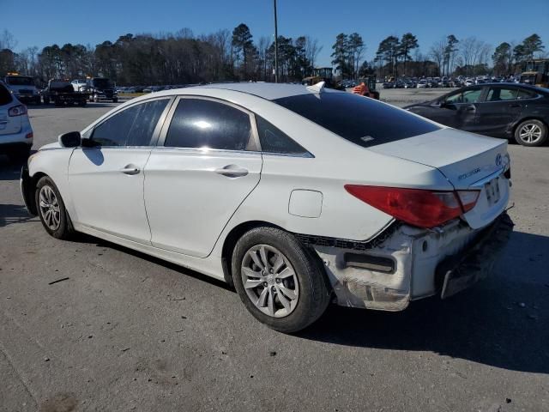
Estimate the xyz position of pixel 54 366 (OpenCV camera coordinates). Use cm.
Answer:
(-133, 97, 277)

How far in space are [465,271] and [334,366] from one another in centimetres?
95

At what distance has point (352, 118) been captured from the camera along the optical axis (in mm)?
3262

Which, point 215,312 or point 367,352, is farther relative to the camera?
point 215,312

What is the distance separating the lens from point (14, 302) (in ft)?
11.8

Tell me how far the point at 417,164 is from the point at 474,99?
9907 mm

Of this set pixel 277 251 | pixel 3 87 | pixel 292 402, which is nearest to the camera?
pixel 292 402

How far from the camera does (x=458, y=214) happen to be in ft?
8.46

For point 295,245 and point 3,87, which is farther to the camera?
point 3,87

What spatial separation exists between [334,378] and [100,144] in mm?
2971

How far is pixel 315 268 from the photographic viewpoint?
278cm

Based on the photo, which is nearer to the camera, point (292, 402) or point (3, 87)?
point (292, 402)

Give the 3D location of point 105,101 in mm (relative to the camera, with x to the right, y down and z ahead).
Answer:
(-15538, -9608, 42188)

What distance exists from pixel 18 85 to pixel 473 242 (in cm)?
3694

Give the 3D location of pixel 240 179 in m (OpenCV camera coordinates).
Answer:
(-0.23, -0.17, 3.05)

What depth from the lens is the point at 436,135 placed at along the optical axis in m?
3.36

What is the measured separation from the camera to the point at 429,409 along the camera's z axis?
7.72ft

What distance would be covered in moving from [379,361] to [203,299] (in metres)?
1.46

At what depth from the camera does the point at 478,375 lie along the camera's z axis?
2.62m

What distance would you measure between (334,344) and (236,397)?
30.6 inches

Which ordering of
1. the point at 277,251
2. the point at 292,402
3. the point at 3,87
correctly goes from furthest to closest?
the point at 3,87
the point at 277,251
the point at 292,402

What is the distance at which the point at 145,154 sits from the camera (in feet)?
12.2

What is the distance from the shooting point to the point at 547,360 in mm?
2721
